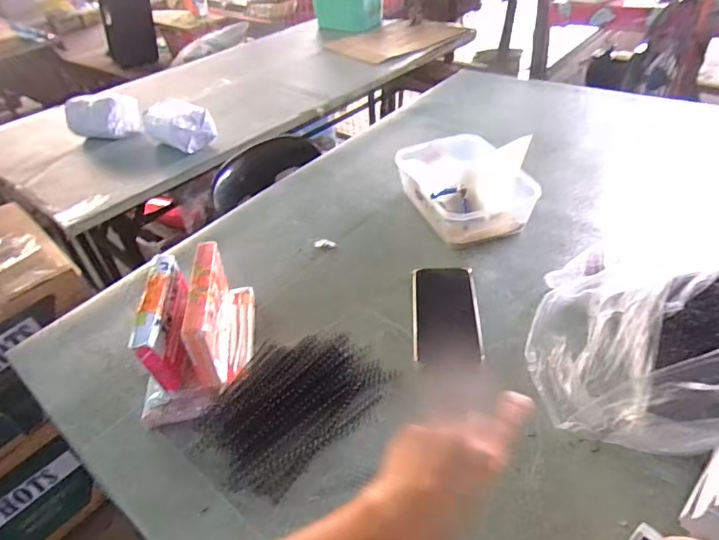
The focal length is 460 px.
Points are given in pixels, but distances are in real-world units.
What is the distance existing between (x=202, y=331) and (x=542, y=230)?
530 millimetres

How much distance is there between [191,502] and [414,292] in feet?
1.169

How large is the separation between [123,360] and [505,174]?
615mm

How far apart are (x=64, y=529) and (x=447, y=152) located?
1395mm

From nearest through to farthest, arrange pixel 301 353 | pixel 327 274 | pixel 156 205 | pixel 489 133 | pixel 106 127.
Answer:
1. pixel 301 353
2. pixel 327 274
3. pixel 489 133
4. pixel 106 127
5. pixel 156 205

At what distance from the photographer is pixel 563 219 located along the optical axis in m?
0.739

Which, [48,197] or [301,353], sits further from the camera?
[48,197]

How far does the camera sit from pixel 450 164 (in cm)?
81.0

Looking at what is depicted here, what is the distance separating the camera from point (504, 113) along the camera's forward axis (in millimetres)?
1068

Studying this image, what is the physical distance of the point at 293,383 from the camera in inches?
20.21

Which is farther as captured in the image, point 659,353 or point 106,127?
point 106,127

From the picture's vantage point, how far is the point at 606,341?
502mm

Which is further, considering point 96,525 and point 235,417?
point 96,525

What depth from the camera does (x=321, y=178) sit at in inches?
35.36

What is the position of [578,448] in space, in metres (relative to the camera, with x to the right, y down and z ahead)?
(0.215, 0.176, 0.454)

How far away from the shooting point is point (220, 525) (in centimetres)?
43.5

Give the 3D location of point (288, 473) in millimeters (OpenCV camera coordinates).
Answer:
(-71, 204, 462)

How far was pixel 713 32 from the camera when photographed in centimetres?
162.4

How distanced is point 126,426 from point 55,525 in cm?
103.3

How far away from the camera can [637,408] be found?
1.473 ft

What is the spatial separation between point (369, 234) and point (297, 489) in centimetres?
40.4

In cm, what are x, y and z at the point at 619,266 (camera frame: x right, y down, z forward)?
(31.3, -0.5, 55.6)

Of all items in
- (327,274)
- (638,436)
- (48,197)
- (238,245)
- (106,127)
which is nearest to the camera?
(638,436)
